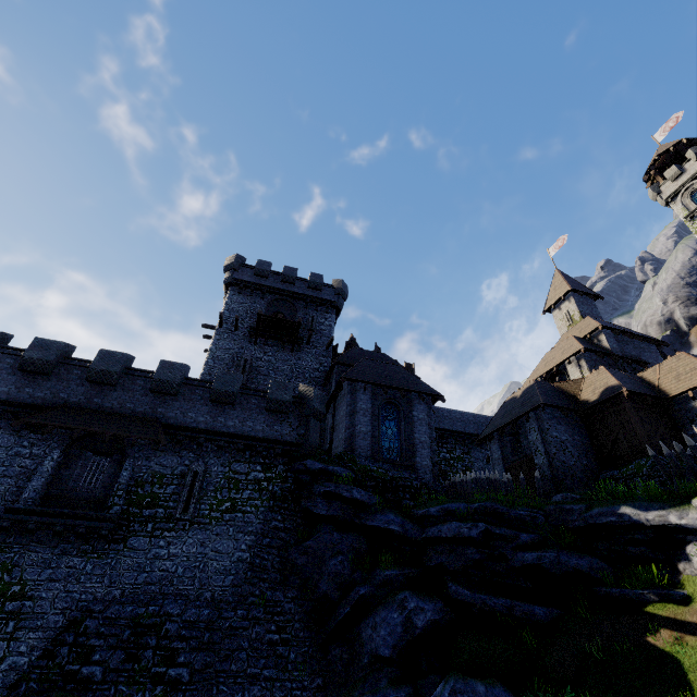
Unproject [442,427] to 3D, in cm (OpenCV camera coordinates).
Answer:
(999, 838, 3697)

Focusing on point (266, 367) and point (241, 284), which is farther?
point (241, 284)

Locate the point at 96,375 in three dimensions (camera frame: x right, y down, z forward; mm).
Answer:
(-12841, 1359, 17750)

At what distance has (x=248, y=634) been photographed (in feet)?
46.8

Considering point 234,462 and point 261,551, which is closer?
point 261,551

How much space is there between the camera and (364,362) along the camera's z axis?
25.3 metres

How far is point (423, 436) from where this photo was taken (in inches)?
854

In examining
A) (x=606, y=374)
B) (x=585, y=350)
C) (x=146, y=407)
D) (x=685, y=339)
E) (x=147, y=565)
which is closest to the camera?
(x=147, y=565)

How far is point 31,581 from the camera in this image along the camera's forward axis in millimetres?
13625

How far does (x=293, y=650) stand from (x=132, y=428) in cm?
1201

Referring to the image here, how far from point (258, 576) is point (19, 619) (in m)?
8.66

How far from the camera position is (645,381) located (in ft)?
75.2

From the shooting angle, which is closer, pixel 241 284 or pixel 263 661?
pixel 263 661

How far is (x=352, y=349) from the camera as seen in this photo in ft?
97.0

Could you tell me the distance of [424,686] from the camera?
1214 cm

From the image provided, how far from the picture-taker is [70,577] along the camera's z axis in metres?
14.0

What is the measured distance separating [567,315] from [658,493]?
1103 inches

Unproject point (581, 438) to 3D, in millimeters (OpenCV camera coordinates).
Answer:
(14355, 5547, 21516)

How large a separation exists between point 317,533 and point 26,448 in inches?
548

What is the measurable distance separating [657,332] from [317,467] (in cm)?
9070

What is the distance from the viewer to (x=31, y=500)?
14812 mm

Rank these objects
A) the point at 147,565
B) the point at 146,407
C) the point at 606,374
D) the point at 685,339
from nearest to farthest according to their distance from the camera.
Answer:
the point at 147,565
the point at 146,407
the point at 606,374
the point at 685,339

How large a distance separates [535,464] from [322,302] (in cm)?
2132
